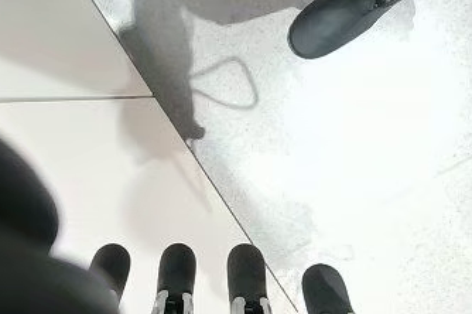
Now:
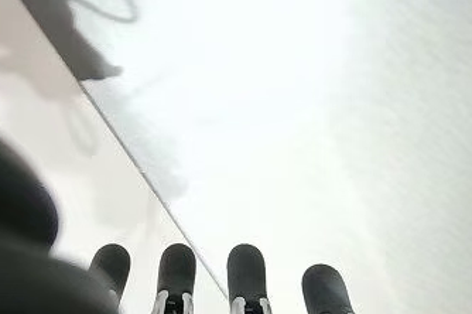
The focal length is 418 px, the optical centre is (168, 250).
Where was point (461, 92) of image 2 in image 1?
out of view
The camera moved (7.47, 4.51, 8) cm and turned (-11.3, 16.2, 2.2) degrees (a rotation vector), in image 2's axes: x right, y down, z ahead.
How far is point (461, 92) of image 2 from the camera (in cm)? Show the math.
In image 1: out of view, so can't triangulate
Depth: about 50.2 cm
